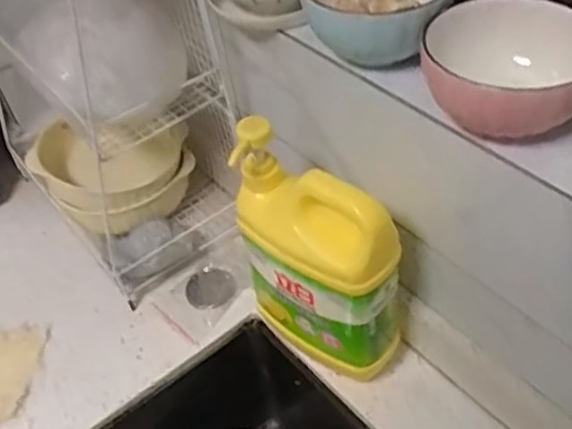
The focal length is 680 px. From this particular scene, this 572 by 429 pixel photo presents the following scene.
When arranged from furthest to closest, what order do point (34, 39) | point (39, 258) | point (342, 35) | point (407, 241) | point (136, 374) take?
point (39, 258), point (34, 39), point (136, 374), point (407, 241), point (342, 35)

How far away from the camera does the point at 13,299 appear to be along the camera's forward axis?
2.611 ft

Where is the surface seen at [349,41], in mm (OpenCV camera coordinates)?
(46, -124, 490)

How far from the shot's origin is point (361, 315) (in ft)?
1.81

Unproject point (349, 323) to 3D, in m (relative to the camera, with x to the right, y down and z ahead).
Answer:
(0.054, 0.093, 0.569)

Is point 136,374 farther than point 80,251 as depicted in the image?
No

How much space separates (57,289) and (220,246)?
0.644 ft

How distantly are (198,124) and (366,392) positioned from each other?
0.35 m

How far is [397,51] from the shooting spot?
49.1cm

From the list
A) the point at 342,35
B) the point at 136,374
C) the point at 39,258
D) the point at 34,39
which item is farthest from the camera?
the point at 39,258

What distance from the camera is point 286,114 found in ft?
2.24

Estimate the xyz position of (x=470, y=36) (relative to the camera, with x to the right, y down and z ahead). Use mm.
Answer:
(127, -122, 465)

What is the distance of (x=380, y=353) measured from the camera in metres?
0.60

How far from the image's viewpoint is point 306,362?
0.67 metres

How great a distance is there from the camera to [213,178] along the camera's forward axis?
83.7 centimetres

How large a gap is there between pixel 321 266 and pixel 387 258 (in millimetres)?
52

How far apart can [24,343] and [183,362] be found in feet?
0.59

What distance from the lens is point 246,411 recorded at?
0.83 m

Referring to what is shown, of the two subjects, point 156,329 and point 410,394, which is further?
point 156,329

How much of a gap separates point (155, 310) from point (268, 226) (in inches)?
9.24

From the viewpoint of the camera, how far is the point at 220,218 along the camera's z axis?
0.77 m

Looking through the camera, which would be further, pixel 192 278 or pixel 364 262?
pixel 192 278

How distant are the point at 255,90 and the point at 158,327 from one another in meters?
0.27
